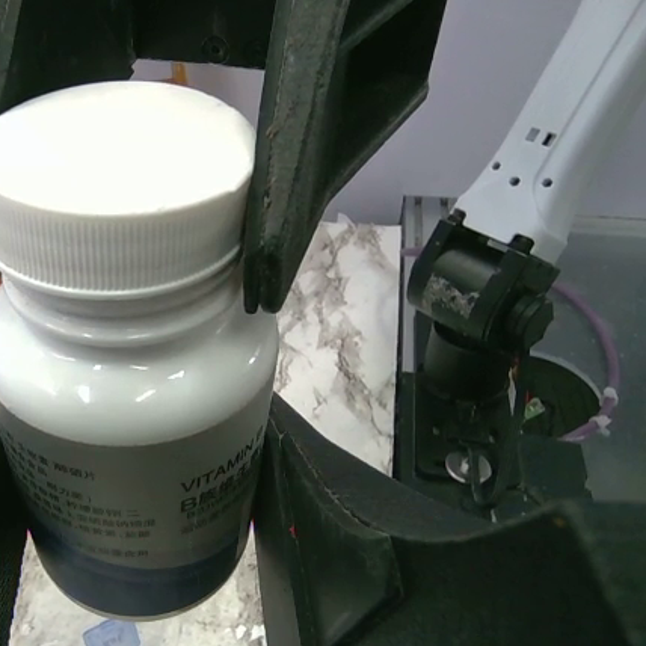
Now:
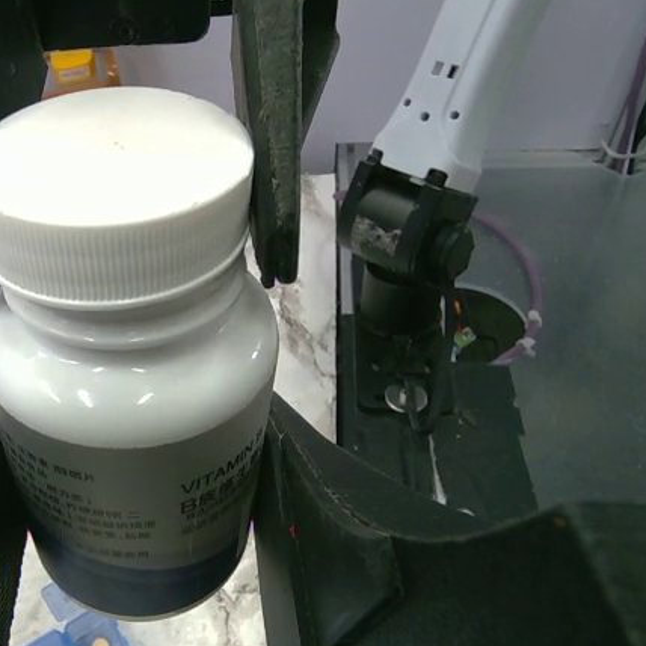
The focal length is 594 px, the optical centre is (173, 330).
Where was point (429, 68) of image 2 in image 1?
[523, 134]
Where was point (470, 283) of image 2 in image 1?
[543, 352]
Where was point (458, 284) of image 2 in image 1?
[532, 354]
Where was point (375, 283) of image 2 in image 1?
[441, 344]
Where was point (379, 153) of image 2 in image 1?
[461, 213]
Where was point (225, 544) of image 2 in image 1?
on the gripper
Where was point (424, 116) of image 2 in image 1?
[514, 181]
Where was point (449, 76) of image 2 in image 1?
[544, 143]
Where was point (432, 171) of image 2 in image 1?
[518, 237]
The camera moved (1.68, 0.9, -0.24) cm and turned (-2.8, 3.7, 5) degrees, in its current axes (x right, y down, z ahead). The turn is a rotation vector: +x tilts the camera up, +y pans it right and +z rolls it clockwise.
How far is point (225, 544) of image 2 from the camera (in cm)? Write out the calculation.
In image 1: it moves with the camera, so can't triangulate
Depth ≈ 11.2 cm
